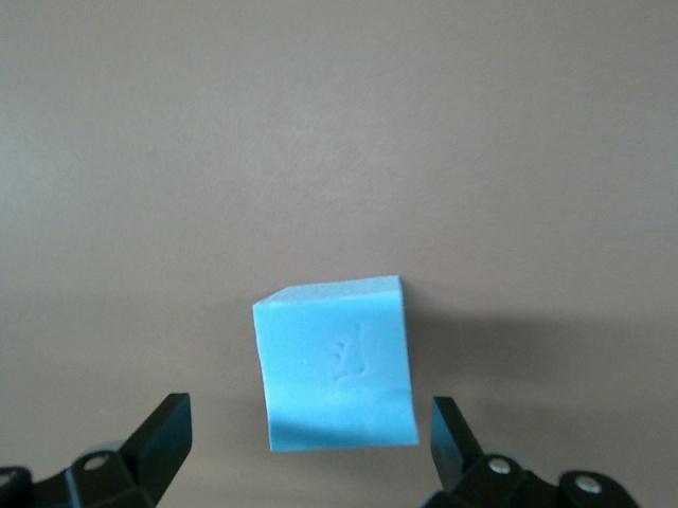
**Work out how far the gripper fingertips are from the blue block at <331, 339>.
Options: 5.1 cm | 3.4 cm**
3.4 cm

